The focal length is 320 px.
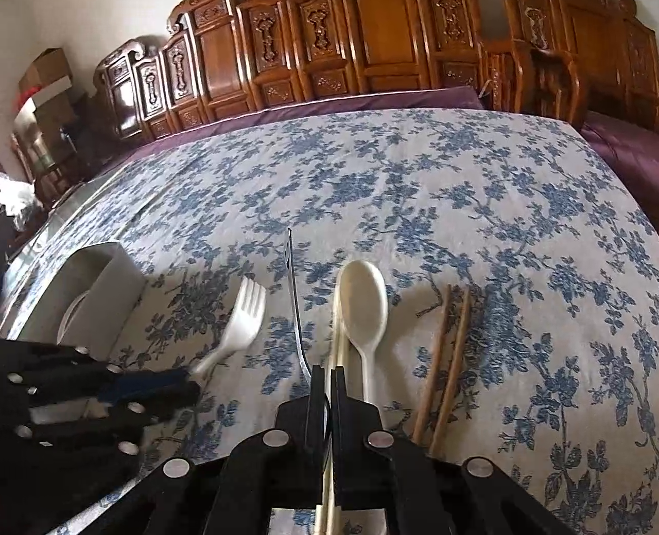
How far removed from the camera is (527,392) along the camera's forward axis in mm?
148

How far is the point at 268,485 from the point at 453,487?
47 mm

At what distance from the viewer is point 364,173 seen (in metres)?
0.358

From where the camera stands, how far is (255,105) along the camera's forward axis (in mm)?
1209

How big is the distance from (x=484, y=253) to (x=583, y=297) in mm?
89

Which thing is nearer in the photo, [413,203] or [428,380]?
[428,380]

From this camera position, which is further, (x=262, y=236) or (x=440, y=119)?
(x=440, y=119)

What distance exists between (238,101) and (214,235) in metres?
1.158

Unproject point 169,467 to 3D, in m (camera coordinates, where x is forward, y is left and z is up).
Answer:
(0.061, 0.041, -0.050)

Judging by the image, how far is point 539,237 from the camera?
0.233 meters

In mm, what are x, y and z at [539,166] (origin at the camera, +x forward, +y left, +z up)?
(314, -256, 131)

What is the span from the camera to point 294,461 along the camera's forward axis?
0.072m

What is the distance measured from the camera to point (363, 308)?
20.7 centimetres

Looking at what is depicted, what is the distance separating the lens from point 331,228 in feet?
0.960

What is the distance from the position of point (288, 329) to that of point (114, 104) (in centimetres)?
199.5

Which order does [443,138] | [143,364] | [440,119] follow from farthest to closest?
[440,119]
[443,138]
[143,364]

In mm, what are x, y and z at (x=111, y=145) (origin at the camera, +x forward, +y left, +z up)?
(1531, 1342, 798)

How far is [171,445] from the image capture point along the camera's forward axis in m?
0.167

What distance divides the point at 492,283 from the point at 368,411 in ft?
0.536

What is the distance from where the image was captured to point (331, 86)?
1.087 metres

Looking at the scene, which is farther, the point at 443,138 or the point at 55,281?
the point at 443,138

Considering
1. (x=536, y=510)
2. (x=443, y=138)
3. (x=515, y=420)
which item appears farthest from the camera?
(x=443, y=138)

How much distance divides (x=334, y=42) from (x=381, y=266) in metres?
1.127
